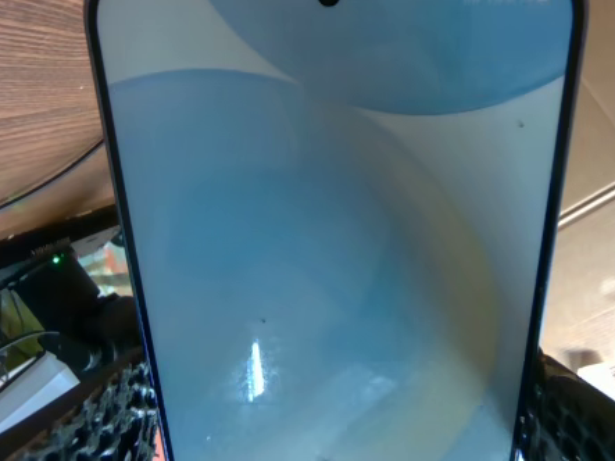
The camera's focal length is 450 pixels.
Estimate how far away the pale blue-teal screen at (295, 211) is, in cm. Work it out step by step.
Physical span ≈ 7.4 cm
Endpoints: (120, 211), (558, 211)
Apparent span = 558 - 120 = 438 px
Depth = focal length * physical span / apparent span = 450 * 7.4 / 438 = 7.6 cm
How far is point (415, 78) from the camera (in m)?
0.069
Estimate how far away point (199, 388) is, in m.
0.088
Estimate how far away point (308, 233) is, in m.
0.078
